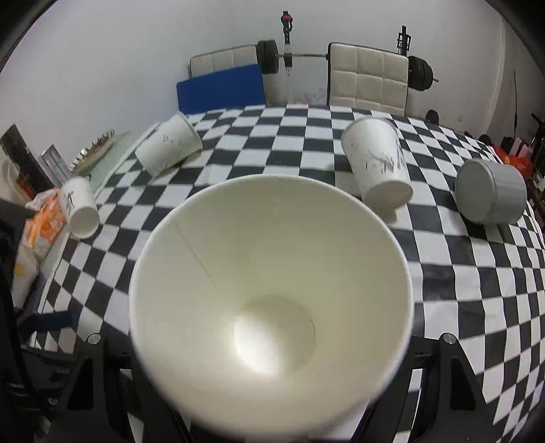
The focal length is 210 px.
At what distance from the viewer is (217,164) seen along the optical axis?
0.273 metres

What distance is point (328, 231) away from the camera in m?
0.110

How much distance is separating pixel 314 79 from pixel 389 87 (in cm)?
116.2

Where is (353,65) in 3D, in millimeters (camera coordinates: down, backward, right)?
(-796, -728, 395)

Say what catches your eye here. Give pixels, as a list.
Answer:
- grey cup (491,196)

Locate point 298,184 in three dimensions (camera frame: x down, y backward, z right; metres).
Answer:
(-0.023, -0.103, 0.013)

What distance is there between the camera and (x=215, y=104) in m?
0.934

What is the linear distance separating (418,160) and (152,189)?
39.7cm

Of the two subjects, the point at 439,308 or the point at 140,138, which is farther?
the point at 140,138

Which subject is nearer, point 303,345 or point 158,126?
point 303,345

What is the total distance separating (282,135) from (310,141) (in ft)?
0.154

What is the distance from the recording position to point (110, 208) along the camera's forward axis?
252mm

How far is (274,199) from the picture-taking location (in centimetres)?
11.0

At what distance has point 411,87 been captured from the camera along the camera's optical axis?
47.72 inches

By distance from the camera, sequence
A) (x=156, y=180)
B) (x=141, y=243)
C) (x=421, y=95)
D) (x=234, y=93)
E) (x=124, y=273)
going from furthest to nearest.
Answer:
(x=421, y=95)
(x=234, y=93)
(x=156, y=180)
(x=141, y=243)
(x=124, y=273)

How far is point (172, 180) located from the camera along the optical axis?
0.266m

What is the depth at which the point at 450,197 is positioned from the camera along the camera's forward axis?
0.205 metres

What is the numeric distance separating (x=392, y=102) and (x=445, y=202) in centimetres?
93.3
